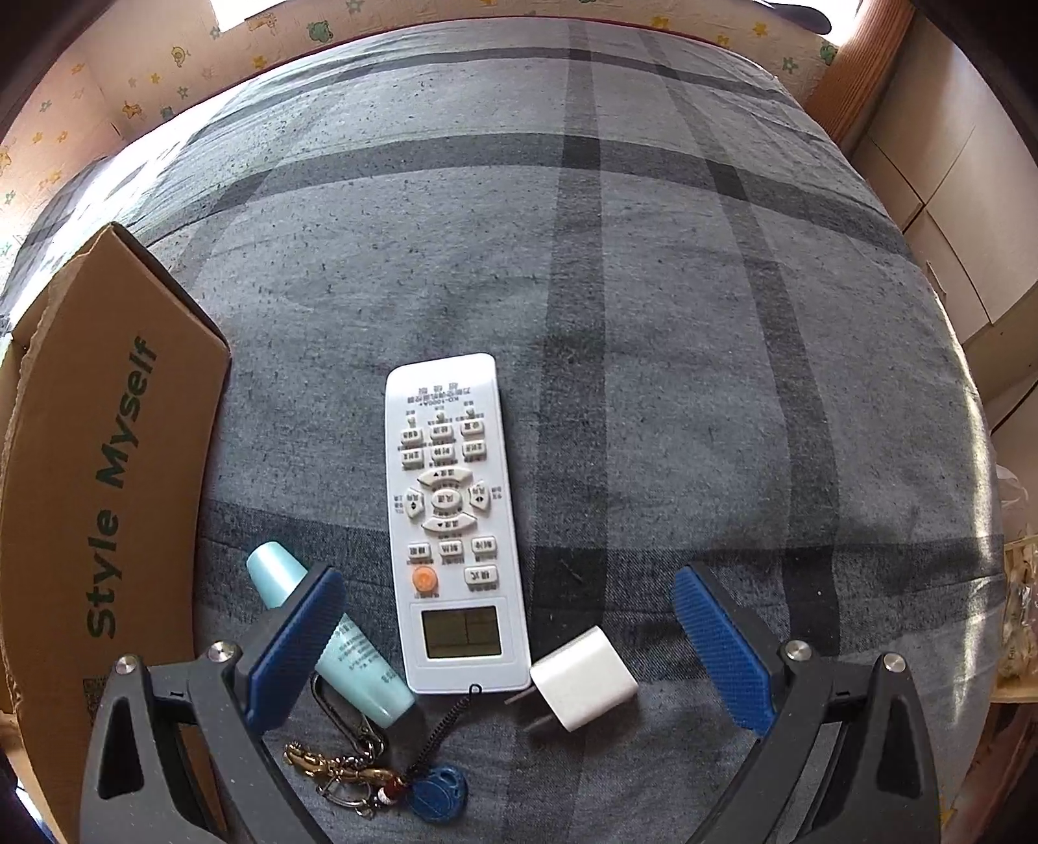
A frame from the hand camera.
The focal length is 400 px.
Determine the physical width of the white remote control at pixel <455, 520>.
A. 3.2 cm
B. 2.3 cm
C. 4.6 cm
C.
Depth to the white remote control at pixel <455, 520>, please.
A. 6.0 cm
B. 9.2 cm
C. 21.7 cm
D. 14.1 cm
D.
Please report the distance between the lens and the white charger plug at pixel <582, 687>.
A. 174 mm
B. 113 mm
B.
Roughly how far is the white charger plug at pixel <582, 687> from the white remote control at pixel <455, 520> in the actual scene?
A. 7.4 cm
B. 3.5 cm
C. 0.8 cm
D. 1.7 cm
A.
